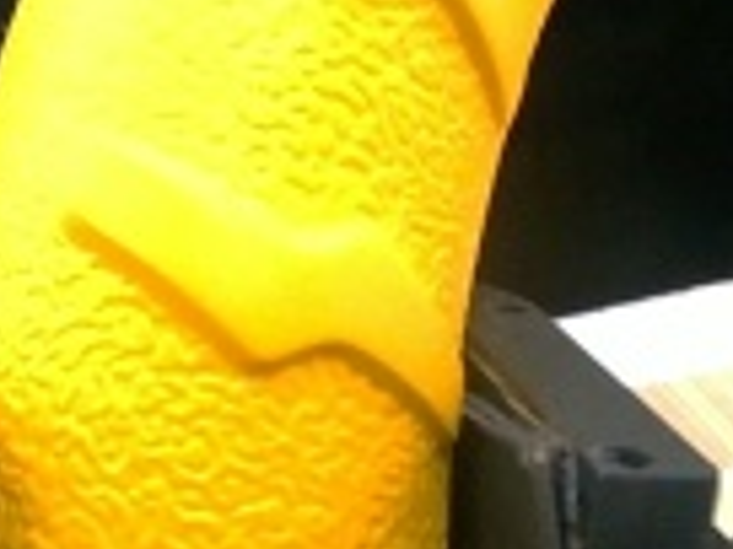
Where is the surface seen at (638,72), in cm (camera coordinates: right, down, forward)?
(27.0, -21.0, 132.7)

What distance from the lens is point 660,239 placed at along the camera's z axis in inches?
56.23

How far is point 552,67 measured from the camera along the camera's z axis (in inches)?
51.55

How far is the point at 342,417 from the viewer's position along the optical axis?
79 millimetres

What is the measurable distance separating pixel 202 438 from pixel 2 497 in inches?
0.59

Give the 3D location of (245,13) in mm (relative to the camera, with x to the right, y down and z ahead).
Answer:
(-8, -17, 76)

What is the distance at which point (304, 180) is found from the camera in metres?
0.08

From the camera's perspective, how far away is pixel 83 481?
0.250 feet

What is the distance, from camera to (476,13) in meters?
0.08

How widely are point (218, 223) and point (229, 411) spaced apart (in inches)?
0.48

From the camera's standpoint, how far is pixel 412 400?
8.2 cm

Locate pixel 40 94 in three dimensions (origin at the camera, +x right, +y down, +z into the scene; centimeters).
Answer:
(-2.2, -1.3, 7.9)

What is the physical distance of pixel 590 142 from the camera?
4.449ft

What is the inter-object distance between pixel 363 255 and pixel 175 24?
0.77 inches

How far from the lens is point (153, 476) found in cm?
7.6

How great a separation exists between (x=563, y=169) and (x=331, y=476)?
1.31m

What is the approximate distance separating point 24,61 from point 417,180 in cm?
2.9
